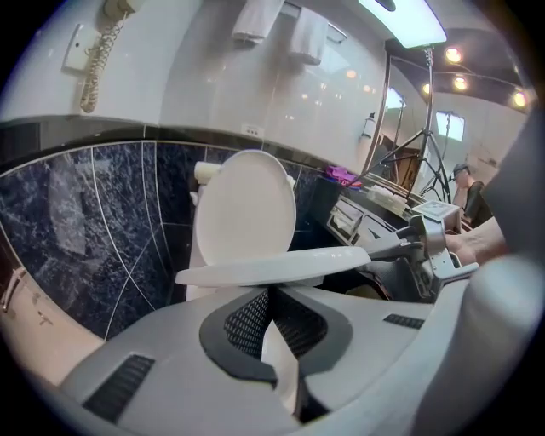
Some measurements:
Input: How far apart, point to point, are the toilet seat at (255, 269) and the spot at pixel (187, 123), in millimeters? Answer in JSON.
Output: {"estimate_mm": 612}
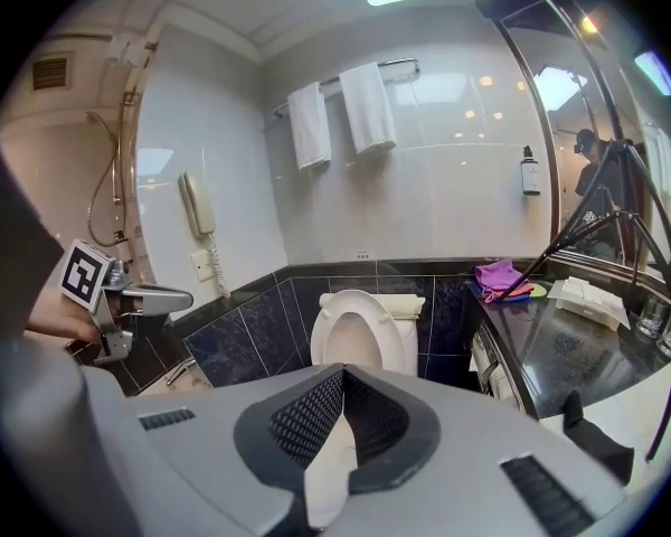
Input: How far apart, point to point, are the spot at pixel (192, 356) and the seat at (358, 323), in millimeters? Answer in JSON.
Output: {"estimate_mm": 563}
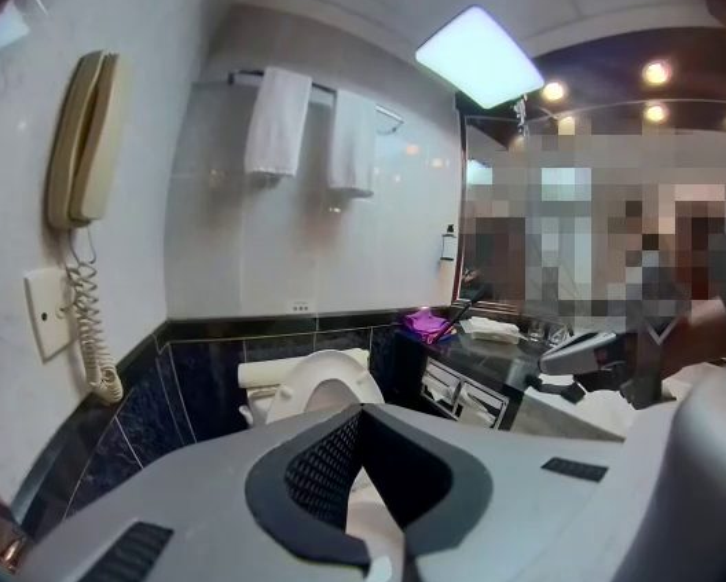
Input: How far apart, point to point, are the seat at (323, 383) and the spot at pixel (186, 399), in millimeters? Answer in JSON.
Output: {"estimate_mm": 481}
